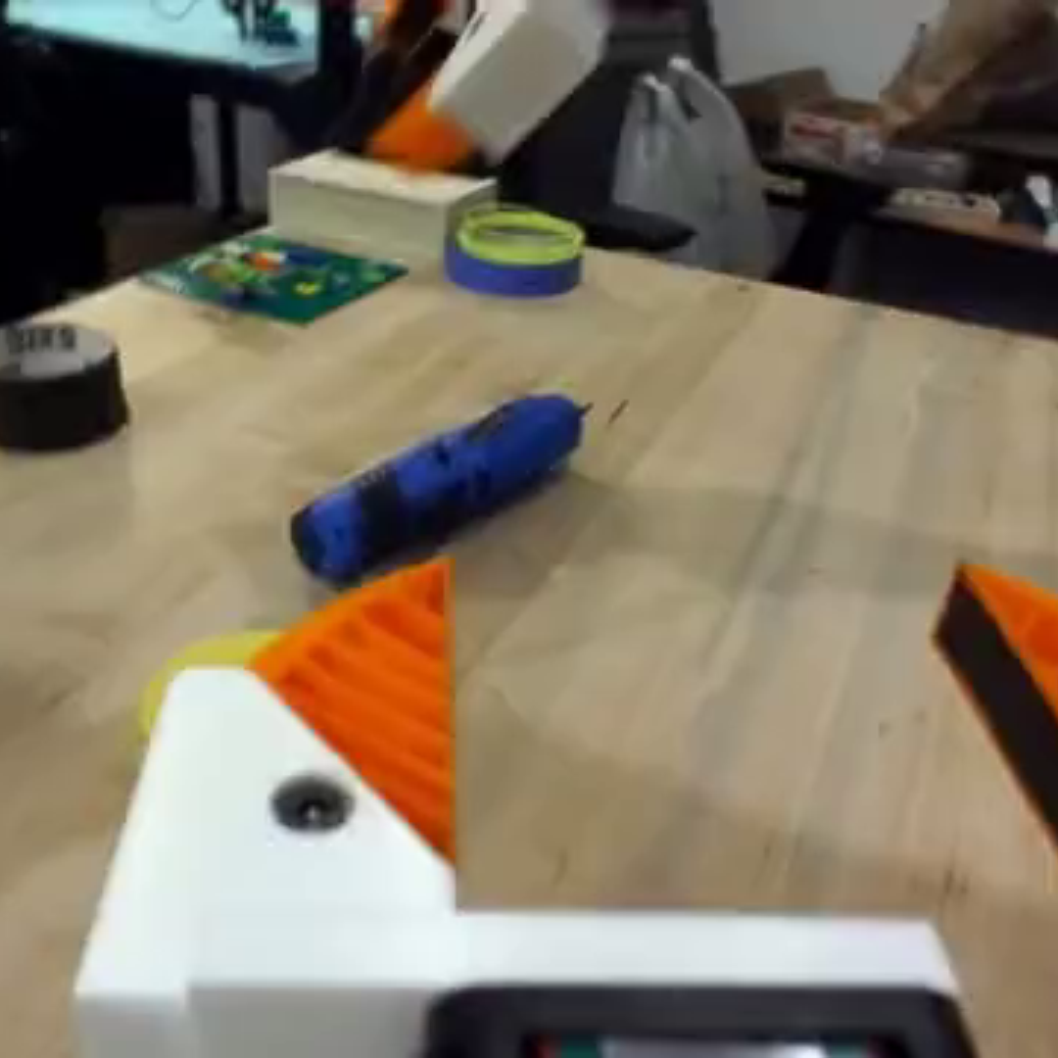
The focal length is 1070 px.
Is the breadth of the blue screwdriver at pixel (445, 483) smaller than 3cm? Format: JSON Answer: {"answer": false}
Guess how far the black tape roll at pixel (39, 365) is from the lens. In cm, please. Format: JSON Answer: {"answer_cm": 61.6}
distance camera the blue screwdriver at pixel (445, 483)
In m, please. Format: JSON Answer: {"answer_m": 0.548}
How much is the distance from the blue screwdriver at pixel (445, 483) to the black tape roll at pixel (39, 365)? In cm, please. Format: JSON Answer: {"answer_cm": 25.3}
